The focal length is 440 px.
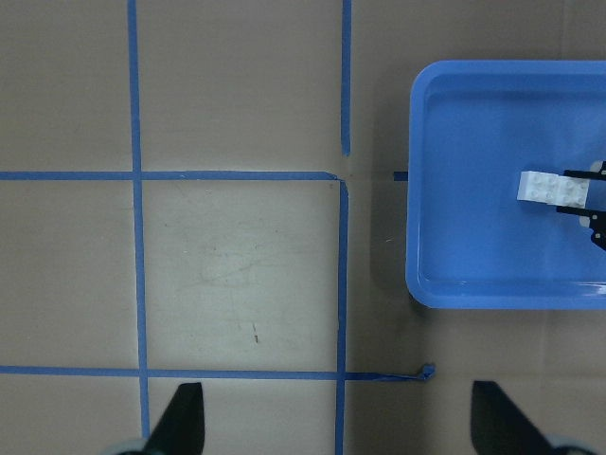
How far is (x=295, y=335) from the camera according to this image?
20.77 inches

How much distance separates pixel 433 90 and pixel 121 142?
35.9 cm

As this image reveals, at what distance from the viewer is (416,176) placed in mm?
471

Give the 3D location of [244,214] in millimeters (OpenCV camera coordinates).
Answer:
(-71, -17, 514)

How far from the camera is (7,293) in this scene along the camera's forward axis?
0.531m

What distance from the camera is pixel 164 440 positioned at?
111 mm

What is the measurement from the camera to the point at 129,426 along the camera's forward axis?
1.790 feet

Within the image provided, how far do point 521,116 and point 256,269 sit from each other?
348mm

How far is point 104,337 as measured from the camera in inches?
21.03

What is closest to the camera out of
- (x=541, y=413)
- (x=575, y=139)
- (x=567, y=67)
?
(x=567, y=67)

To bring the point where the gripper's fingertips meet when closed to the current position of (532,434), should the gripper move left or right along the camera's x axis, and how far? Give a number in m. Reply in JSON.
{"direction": "right", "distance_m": 0.045}

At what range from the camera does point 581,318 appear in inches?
20.30

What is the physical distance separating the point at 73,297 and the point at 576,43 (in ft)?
2.126

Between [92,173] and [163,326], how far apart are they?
199mm

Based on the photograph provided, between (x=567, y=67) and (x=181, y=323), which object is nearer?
(x=567, y=67)

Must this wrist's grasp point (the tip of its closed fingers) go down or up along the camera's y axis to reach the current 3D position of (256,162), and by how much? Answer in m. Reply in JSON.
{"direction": "up", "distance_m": 0.135}

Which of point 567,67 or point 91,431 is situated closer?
point 567,67

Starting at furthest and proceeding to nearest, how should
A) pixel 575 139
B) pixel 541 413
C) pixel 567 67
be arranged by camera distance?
pixel 541 413, pixel 575 139, pixel 567 67

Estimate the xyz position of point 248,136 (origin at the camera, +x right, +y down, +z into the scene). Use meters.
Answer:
(-0.065, -0.106, 0.504)

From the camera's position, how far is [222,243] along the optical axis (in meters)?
0.518

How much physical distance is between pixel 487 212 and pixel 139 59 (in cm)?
43.3

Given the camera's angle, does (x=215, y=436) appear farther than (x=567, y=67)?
Yes

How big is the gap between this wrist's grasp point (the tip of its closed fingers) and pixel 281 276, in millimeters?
362

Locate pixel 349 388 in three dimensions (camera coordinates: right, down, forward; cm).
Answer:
(5.4, 19.3, 53.3)

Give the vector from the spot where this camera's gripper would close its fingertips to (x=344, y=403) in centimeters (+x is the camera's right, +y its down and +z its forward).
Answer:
(3.5, 15.4, 37.5)

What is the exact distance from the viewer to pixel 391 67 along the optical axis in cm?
49.2

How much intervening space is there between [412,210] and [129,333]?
36.5cm
